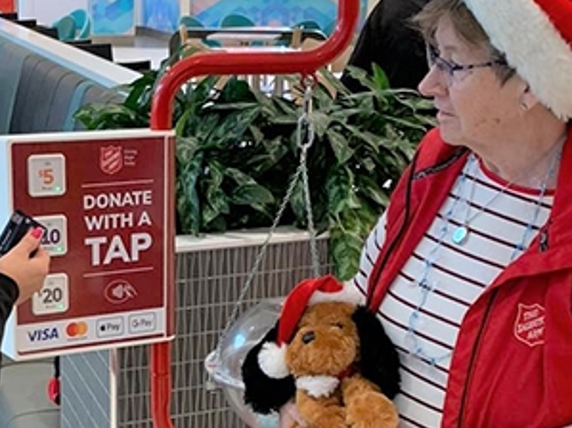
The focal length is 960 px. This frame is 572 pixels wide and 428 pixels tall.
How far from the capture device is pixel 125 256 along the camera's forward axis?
160 cm

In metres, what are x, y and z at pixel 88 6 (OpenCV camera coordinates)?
(-2.69, -2.84, 12.74)

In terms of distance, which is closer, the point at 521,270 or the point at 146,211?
the point at 521,270

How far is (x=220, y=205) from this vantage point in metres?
2.02

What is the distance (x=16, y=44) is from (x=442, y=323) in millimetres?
4627

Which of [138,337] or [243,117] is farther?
[243,117]

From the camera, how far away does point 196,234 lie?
202 centimetres

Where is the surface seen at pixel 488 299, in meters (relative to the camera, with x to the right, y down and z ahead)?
(0.27, 0.11, 1.32)

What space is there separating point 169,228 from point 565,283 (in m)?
0.66

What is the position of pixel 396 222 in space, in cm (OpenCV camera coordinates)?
(17, 1, 154)

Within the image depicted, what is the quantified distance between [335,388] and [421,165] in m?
0.38

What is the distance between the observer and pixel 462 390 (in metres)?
1.35

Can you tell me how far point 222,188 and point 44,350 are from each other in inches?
25.4

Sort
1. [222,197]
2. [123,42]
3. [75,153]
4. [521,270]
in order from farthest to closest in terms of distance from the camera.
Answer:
[123,42]
[222,197]
[75,153]
[521,270]

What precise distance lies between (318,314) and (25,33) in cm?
502

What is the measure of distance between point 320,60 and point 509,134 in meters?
0.39

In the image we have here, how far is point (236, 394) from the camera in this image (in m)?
1.66

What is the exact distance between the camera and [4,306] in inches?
54.5

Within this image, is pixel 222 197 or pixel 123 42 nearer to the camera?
pixel 222 197

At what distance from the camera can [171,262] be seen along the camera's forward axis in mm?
1656

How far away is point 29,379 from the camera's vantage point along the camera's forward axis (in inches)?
117

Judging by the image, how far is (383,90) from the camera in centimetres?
241

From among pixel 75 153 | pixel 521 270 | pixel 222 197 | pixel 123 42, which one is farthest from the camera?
pixel 123 42
